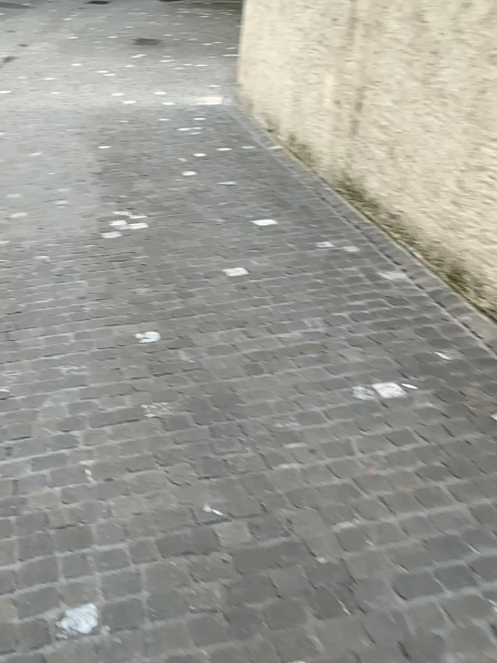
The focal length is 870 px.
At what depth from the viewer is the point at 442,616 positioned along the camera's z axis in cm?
210

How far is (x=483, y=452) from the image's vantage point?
109 inches

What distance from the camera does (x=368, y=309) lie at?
390 cm

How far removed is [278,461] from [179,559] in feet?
1.81

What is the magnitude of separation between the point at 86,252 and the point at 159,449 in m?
2.06

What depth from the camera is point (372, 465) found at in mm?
2718

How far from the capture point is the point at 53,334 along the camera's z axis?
3.70m

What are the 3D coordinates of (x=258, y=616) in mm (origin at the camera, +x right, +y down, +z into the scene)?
(22, 673, 2113)

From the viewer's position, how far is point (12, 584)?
223 centimetres

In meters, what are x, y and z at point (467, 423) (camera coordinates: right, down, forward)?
(0.73, 0.31, 2.95)

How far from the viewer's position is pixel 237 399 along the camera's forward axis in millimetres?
3138

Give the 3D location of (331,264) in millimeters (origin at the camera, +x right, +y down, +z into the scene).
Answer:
(425, -344, 4437)

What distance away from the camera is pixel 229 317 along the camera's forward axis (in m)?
3.83

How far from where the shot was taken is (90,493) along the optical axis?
2596 mm
